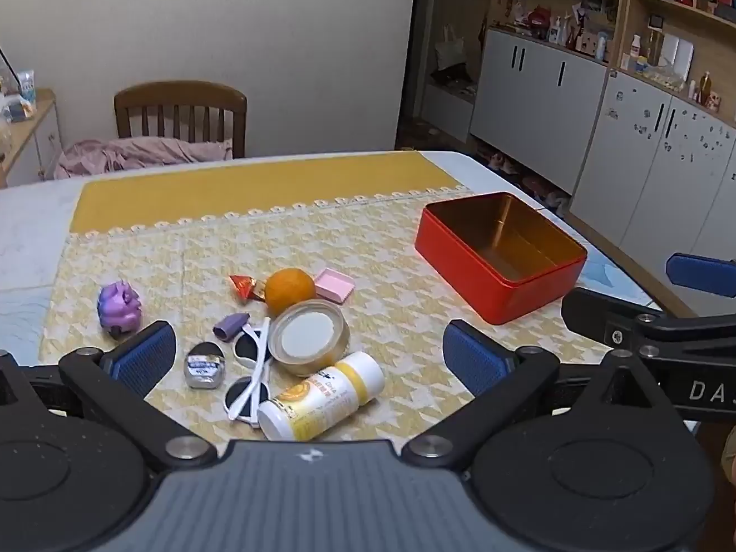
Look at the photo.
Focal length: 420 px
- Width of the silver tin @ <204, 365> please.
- roughly 3.7 cm
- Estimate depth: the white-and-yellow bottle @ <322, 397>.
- roughly 30.8 cm
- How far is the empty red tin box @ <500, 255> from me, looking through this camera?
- roughly 57.9 cm
